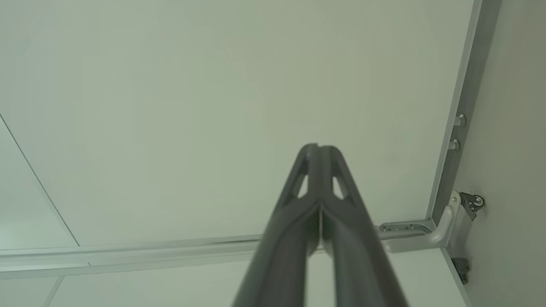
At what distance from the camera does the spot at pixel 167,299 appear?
Around 0.99 m

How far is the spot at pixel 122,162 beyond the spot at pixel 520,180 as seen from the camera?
Around 0.27 m

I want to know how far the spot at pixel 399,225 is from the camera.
Around 1.11 m

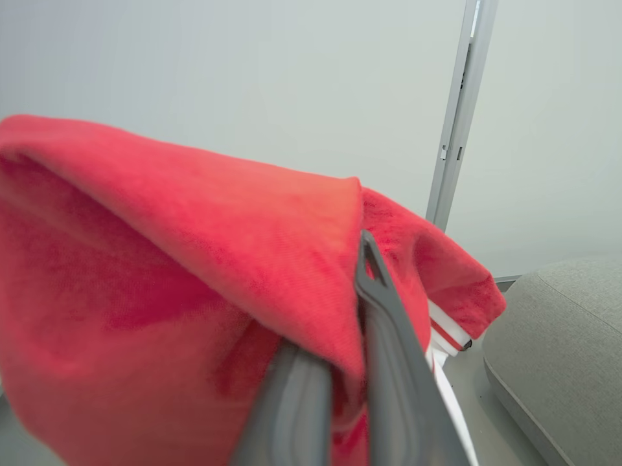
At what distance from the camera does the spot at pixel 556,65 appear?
Around 0.73 m

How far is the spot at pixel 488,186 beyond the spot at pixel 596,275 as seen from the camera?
Around 0.35 m

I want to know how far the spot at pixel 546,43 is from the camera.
Around 0.70 m

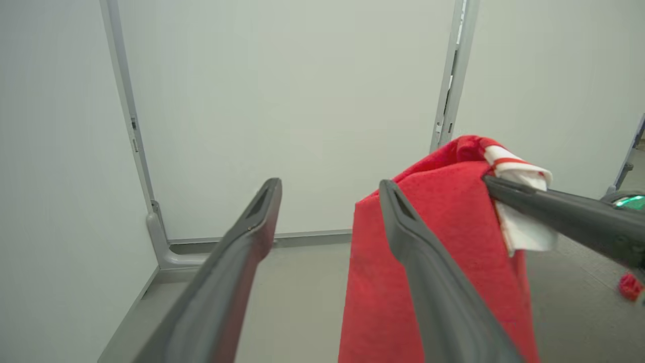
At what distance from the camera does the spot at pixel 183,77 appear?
Around 0.68 m

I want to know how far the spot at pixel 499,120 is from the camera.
Around 0.89 m

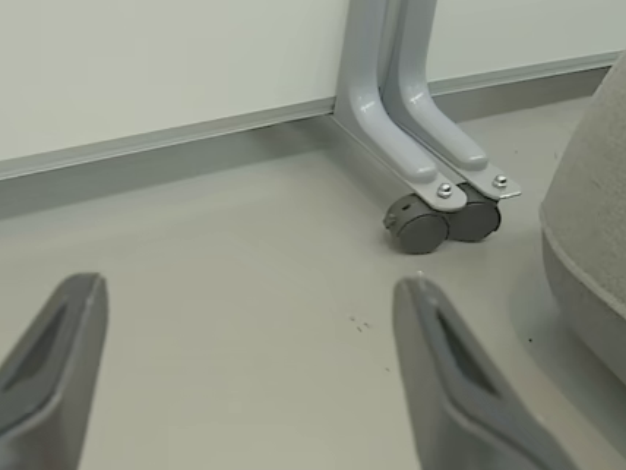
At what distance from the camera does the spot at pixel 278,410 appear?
Around 0.56 m

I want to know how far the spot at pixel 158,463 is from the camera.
Around 0.51 m

